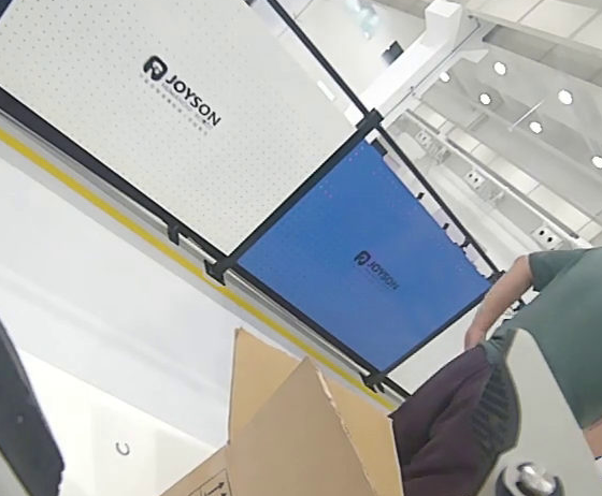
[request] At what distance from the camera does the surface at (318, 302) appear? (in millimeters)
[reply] 3080 millimeters, roughly.
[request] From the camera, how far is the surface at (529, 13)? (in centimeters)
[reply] About 612.1 centimeters.
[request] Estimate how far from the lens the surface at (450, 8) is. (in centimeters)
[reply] The camera is 616.2 centimeters from the surface at (450, 8).
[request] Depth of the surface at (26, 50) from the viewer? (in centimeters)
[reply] Depth: 199.7 centimeters.
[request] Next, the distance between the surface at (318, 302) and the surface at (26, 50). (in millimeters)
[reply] Just about 1951 millimeters.
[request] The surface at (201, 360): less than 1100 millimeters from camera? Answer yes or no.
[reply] no
